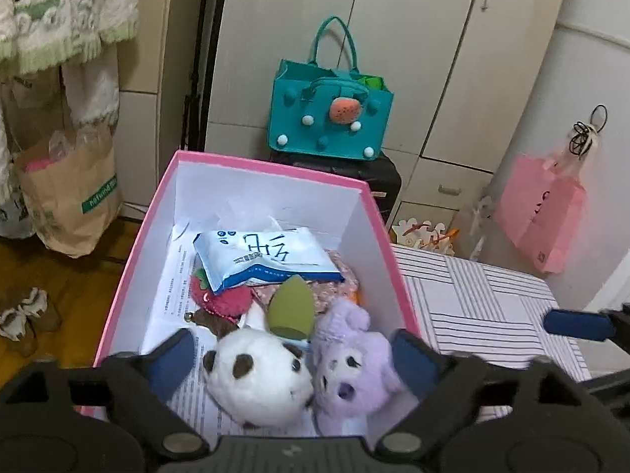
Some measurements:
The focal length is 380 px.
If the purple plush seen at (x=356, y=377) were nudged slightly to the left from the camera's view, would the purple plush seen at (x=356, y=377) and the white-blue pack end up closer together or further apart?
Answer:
closer together
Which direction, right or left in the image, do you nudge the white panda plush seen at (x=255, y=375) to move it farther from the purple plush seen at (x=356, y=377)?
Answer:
left
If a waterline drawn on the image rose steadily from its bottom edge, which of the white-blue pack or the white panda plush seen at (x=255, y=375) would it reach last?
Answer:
the white-blue pack
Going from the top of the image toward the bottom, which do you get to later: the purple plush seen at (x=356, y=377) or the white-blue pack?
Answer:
the purple plush
